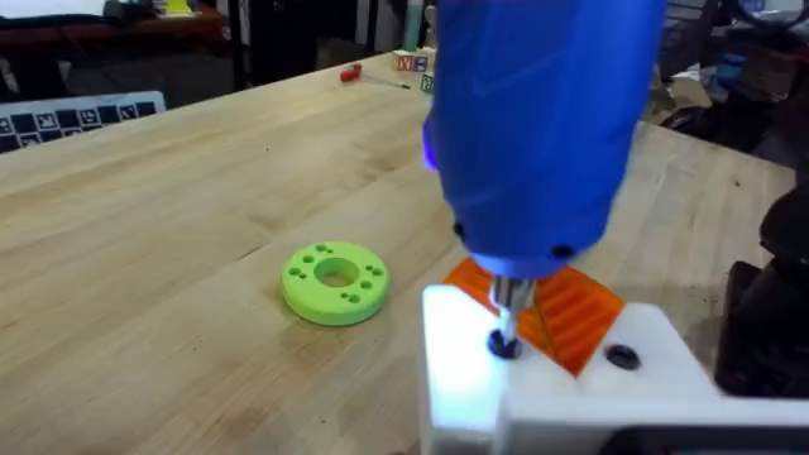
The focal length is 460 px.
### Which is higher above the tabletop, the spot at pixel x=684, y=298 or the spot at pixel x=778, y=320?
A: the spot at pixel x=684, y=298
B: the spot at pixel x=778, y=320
B

